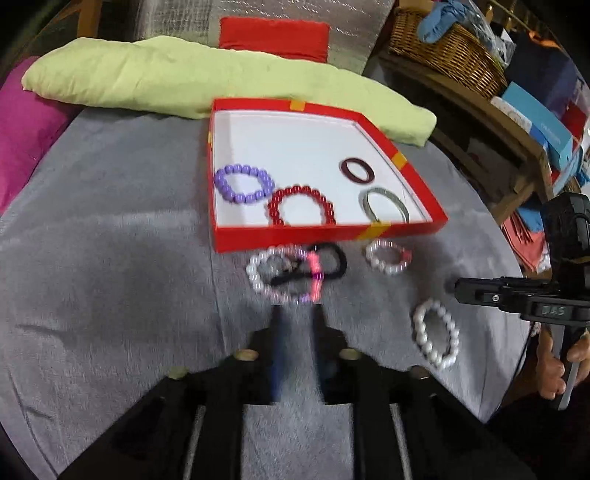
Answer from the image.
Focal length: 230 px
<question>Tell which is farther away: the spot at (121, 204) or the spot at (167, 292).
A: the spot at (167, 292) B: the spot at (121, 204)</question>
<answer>B</answer>
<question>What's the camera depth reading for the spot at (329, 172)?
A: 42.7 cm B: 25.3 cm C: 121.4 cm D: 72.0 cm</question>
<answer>B</answer>
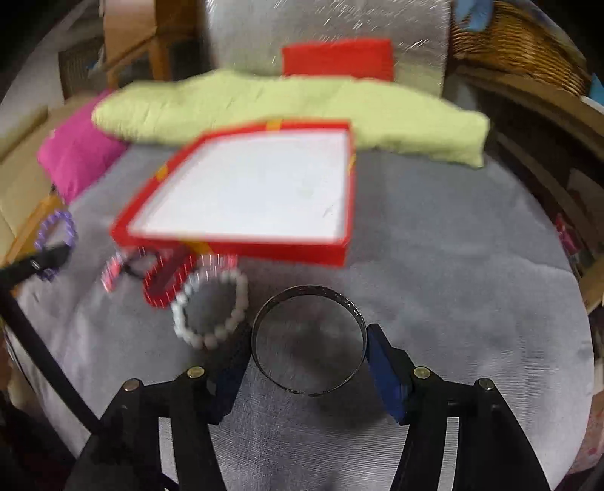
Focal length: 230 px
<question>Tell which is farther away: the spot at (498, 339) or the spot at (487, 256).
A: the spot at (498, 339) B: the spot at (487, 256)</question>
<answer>B</answer>
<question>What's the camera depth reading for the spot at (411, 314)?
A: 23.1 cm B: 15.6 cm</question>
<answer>B</answer>
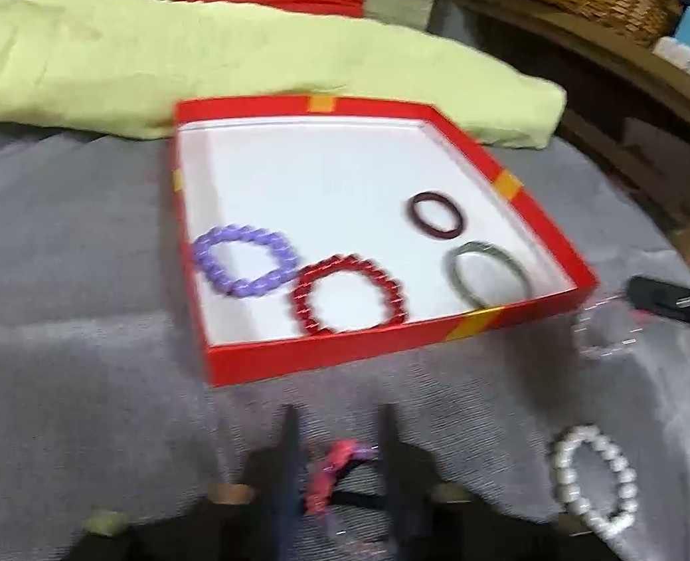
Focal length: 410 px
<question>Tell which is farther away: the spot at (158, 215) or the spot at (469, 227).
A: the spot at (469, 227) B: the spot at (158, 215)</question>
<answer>A</answer>
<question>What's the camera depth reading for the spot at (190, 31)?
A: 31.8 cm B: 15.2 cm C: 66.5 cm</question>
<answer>A</answer>
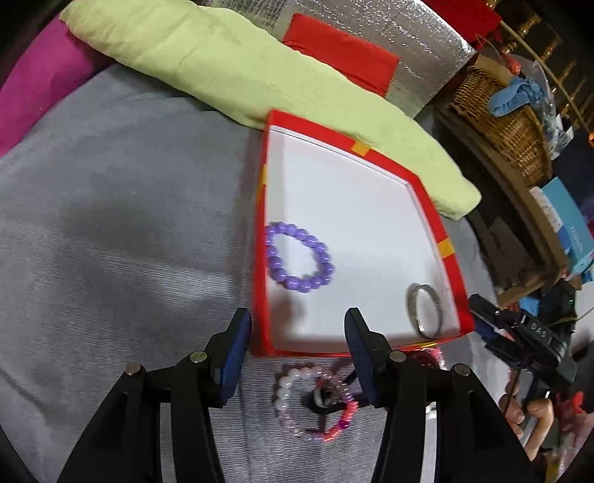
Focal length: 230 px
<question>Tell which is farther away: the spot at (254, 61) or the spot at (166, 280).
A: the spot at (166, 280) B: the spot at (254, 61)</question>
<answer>B</answer>
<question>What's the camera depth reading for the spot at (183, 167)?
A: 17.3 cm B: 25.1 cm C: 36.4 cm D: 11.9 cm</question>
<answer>A</answer>
